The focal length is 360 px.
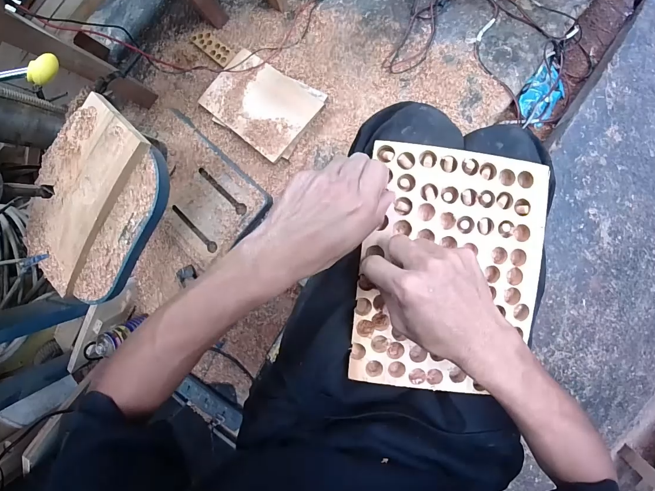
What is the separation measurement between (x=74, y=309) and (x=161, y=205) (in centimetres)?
47.6

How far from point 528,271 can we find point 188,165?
753mm

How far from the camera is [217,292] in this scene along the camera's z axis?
27.9 cm

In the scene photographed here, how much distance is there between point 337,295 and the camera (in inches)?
14.31

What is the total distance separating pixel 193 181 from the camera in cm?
80.9

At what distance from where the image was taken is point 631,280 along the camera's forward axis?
27.19 inches

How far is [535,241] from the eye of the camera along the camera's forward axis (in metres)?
0.30

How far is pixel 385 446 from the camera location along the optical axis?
32.6 cm

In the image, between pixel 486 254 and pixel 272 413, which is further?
pixel 272 413

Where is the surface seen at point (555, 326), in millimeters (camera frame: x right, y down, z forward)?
(543, 188, 726)

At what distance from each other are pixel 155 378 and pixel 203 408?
2.169 feet

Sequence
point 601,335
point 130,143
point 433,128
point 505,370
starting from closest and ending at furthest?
1. point 505,370
2. point 433,128
3. point 130,143
4. point 601,335

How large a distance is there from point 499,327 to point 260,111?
2.336 feet

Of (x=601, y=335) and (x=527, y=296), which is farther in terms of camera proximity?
(x=601, y=335)

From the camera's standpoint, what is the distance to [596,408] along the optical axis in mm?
699

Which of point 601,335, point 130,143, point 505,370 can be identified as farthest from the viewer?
point 601,335

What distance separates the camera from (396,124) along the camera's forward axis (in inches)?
14.47

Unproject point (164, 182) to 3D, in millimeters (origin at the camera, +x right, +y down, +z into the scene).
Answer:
(-210, -83, 425)

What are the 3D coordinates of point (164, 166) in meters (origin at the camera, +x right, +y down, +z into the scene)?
(-0.214, -0.105, 0.430)

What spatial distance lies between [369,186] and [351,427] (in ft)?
0.78

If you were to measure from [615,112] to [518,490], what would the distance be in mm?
1085

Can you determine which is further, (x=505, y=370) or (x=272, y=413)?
(x=272, y=413)

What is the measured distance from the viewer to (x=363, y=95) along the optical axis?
0.80 meters
